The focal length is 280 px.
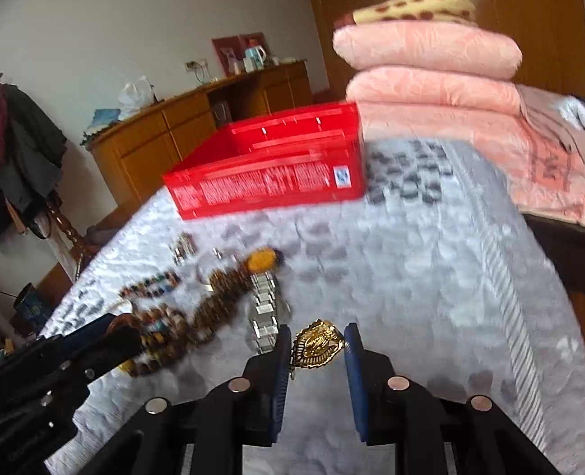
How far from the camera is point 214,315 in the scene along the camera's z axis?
0.202 m

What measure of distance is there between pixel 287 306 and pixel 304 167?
0.490 feet

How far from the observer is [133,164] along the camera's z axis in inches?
56.23

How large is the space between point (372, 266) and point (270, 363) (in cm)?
14.3

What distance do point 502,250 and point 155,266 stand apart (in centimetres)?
35.4

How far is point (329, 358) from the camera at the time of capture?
4.47 inches

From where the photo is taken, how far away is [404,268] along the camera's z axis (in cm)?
20.1

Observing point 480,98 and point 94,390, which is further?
point 480,98

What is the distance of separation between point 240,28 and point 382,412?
3.273 m

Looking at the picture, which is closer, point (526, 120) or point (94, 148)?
point (526, 120)

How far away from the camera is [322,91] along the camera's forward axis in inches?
147.86

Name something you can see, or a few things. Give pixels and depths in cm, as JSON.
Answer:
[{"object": "metal watch", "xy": [263, 306], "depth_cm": 20.3}, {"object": "gold filigree ornament", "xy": [318, 345], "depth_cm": 11.5}, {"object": "open red box", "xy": [272, 170], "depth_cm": 29.1}]

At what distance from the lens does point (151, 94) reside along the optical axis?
150.4 centimetres

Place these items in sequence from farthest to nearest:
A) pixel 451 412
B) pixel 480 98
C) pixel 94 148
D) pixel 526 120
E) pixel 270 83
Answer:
pixel 270 83, pixel 94 148, pixel 480 98, pixel 526 120, pixel 451 412

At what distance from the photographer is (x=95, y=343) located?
10.8 cm

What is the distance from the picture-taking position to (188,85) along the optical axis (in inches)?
80.36

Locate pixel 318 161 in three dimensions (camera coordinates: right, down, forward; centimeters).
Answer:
(2.5, -7.8, 27.6)

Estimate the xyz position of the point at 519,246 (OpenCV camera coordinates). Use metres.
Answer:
(0.195, 0.004, 0.181)
